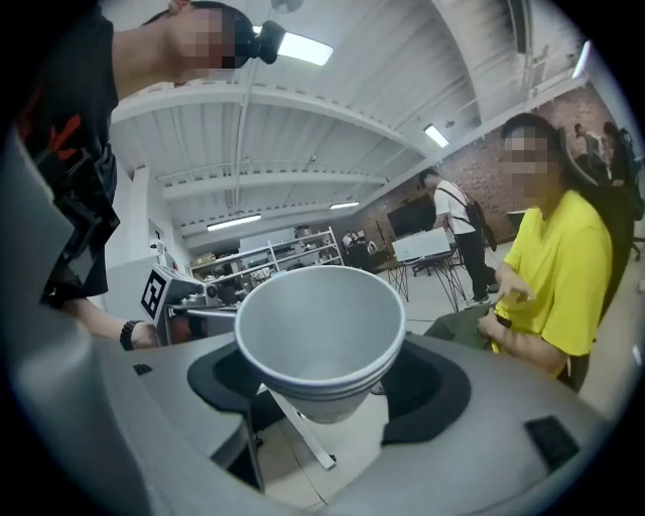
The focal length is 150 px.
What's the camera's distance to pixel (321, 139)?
210.2 cm

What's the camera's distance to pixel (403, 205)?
368.5 cm

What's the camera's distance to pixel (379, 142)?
251.3 cm

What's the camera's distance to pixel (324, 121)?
173.7 cm

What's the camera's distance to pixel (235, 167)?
202.5 cm

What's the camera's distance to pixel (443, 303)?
162.3 cm

